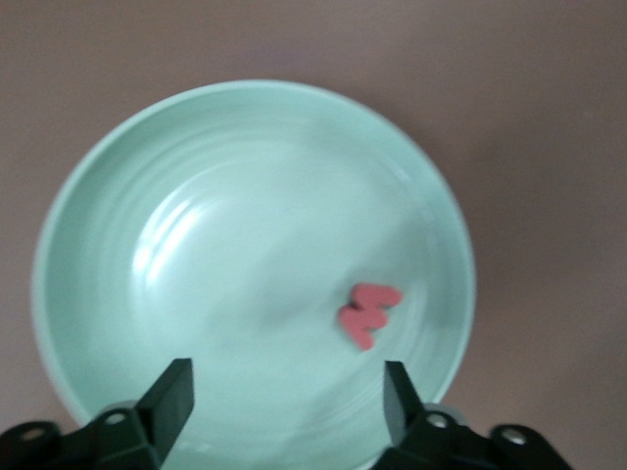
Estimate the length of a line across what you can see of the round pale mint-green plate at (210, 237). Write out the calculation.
Physical span ≈ 19.5 cm
Opposite edges: (34, 275), (472, 275)
Span in pixels = 472 - 34 = 438 px
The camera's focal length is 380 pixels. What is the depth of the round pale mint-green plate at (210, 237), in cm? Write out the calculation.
Depth = focal length * physical span / span in pixels = 380 * 19.5 / 438 = 16.9 cm
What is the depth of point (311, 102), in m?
0.162
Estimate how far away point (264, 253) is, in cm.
18.8
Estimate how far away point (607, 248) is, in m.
0.205
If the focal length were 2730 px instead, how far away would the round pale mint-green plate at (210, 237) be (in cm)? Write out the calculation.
Depth = focal length * physical span / span in pixels = 2730 * 19.5 / 438 = 121.5 cm
